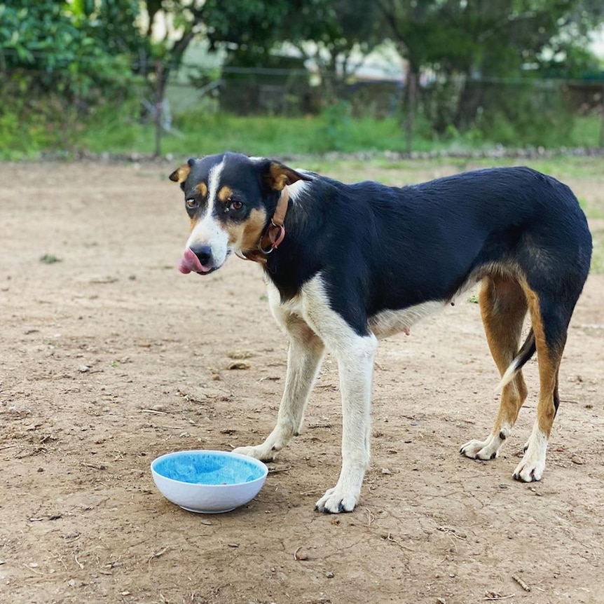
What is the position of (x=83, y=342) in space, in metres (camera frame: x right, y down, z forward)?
(-1.50, 0.28, 5.83)

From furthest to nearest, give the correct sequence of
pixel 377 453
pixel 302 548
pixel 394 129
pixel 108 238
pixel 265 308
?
pixel 394 129, pixel 108 238, pixel 265 308, pixel 377 453, pixel 302 548

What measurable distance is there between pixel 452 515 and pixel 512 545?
1.05ft

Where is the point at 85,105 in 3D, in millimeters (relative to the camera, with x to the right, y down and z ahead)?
(-4235, -3851, 16656)

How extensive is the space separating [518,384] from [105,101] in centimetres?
1426

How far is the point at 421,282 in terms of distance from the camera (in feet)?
13.4

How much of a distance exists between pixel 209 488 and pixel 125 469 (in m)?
0.72

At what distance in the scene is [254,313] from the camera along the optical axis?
6.81 metres

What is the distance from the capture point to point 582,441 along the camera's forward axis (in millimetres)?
4629

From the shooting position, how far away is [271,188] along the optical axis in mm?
3699

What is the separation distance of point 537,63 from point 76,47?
1429 cm

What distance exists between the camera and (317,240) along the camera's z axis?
3.75 m

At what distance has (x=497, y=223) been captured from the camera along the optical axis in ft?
13.6

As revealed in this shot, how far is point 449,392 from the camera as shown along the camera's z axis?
5258 millimetres

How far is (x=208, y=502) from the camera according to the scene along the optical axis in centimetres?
351

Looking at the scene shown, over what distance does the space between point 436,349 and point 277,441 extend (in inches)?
85.5

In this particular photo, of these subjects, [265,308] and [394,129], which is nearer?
[265,308]

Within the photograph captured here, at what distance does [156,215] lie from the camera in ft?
36.4

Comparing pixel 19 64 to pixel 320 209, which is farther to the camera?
pixel 19 64

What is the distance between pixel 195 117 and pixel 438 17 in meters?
8.44

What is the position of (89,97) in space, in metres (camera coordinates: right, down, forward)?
(-4.18, -4.03, 16.72)

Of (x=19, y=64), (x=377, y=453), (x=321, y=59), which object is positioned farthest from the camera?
(x=321, y=59)

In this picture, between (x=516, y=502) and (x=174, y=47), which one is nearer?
(x=516, y=502)
